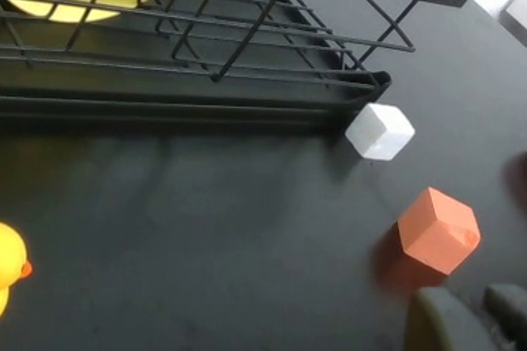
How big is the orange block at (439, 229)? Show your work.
Physical size ≈ 5.1 cm
Endpoints: (423, 263), (455, 199)
Size in pixels = √((455 - 423)² + (263 - 199)²) = 72 px
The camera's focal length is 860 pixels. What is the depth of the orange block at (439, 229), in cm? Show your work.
Distance from the camera = focal length · physical size / size in pixels = 860 · 5.1 / 72 = 60.9 cm
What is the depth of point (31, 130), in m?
0.49
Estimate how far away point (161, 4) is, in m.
0.66
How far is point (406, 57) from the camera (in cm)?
87.1
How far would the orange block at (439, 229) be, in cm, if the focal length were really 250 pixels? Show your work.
Distance from the camera = focal length · physical size / size in pixels = 250 · 5.1 / 72 = 17.7 cm
